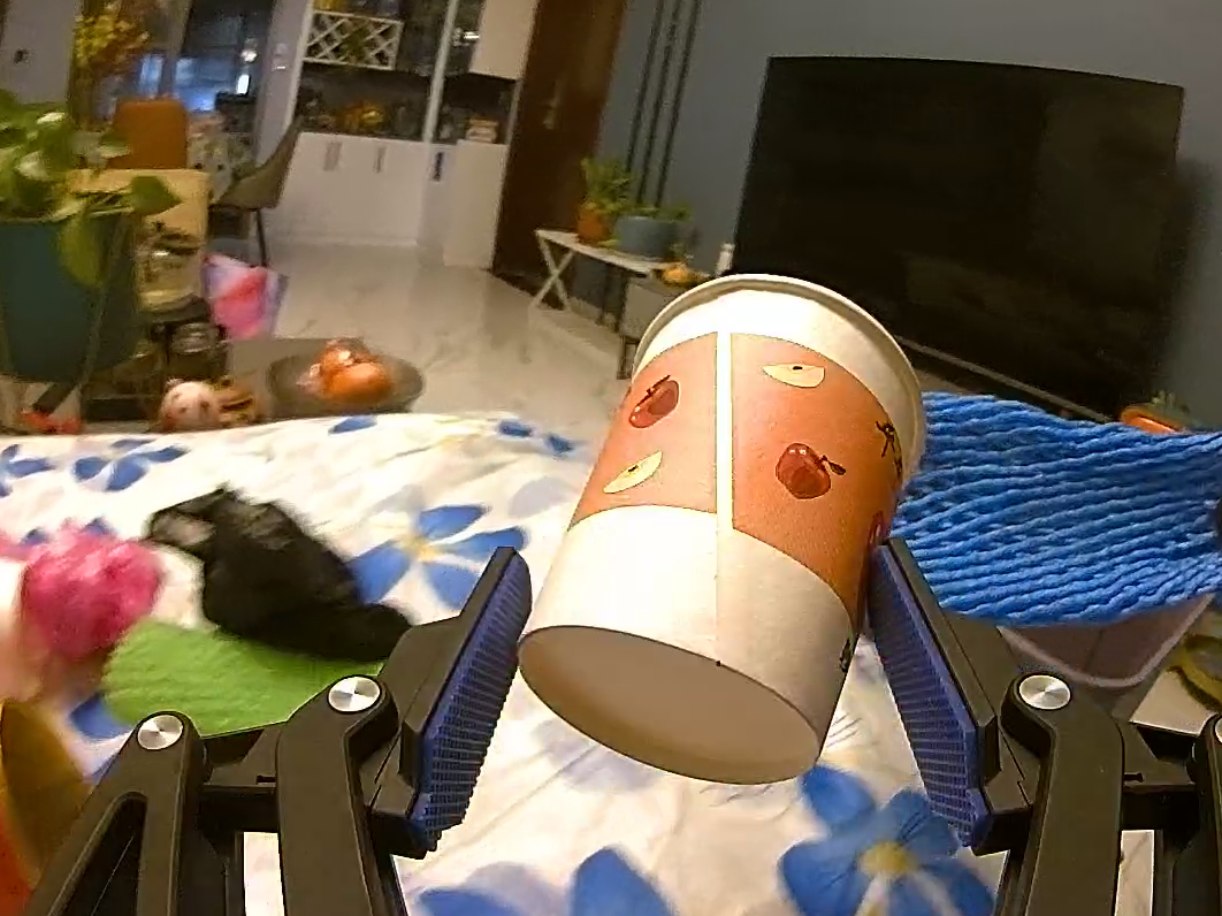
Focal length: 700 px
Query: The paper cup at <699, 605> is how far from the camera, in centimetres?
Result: approx. 9.1 cm
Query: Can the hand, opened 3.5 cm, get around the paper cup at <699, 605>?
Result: nope
